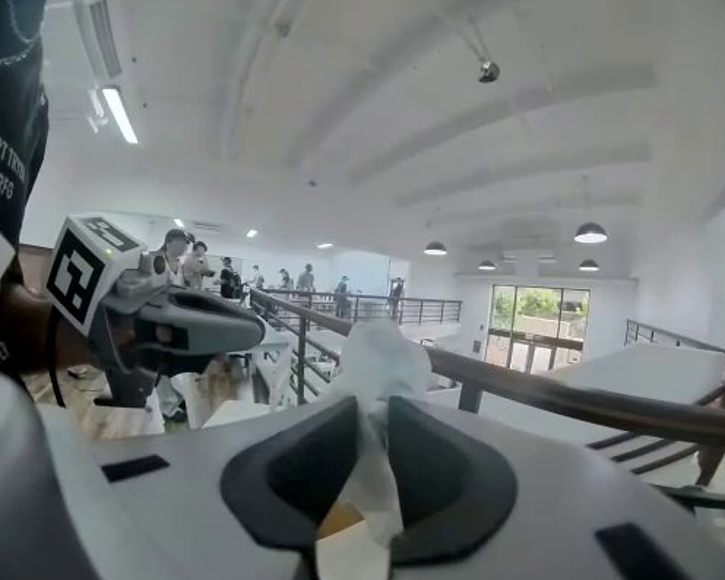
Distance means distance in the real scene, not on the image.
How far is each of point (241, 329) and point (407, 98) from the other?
11.817 ft

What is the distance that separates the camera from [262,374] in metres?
2.56

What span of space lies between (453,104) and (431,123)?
518mm

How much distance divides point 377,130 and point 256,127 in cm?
205.1

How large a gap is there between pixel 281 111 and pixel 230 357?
3847 mm

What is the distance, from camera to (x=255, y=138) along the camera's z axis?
327.5cm

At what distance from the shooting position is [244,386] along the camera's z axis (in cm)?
243.2

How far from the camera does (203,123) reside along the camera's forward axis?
2.63 meters

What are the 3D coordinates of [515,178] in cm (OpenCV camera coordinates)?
(302.5, -223.0, 355.8)

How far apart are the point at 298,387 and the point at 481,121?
419.7cm

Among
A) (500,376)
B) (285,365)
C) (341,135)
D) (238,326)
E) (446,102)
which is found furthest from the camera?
(341,135)

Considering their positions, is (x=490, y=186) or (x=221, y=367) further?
(x=490, y=186)

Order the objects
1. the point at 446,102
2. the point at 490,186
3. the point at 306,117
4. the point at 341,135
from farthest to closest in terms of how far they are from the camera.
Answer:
the point at 490,186 > the point at 341,135 > the point at 306,117 > the point at 446,102

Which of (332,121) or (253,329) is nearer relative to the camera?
(253,329)

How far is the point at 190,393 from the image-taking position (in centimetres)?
131.1

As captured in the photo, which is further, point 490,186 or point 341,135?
point 490,186

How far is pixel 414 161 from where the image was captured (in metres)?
3.94

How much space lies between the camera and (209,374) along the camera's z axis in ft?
7.96

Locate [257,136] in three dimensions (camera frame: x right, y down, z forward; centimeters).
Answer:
(-186.6, -269.5, 324.2)

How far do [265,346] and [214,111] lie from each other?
355.1 centimetres

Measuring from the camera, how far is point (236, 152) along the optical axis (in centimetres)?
354.0

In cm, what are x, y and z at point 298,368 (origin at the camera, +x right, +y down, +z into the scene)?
(-56.2, 69.3, 184.9)

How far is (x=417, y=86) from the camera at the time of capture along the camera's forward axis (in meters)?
2.22
